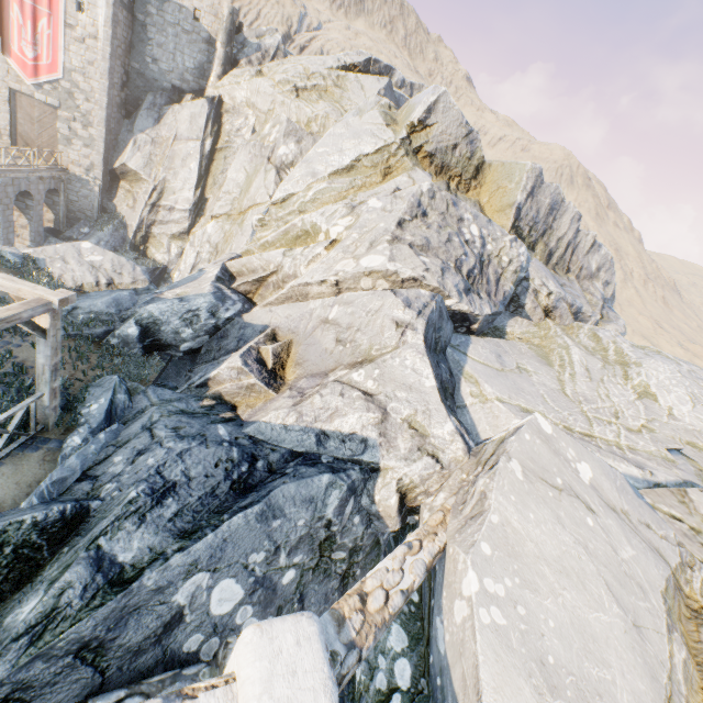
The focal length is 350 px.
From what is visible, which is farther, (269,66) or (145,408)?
(269,66)

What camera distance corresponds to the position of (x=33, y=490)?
247 inches

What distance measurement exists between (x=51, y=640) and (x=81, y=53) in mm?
34393

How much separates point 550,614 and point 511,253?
13.9 m

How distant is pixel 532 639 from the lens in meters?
3.71

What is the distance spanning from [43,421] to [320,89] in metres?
27.8

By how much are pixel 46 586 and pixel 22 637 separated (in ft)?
1.83

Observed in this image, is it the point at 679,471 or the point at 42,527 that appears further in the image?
the point at 679,471

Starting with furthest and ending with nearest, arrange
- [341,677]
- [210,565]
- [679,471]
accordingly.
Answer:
[679,471] > [210,565] > [341,677]

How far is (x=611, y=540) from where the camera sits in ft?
15.2

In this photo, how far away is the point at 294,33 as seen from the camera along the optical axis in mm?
56094

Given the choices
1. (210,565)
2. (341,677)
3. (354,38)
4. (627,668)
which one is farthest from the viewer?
(354,38)

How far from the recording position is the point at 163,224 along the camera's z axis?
2656 cm

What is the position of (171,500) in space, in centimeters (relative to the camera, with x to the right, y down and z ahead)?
(-262, 217, 512)

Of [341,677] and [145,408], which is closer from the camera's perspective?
[341,677]

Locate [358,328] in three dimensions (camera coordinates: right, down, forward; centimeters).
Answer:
(18, -56, 876)

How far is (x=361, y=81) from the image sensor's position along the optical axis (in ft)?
85.4

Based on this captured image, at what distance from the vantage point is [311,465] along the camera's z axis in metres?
6.05

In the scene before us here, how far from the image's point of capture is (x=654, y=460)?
7.84 m

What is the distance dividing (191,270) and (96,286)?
379 inches

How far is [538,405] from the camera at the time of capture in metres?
8.99

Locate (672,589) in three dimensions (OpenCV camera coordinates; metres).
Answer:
(4.12, 3.05, 4.51)

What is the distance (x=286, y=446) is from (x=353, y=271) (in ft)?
18.1
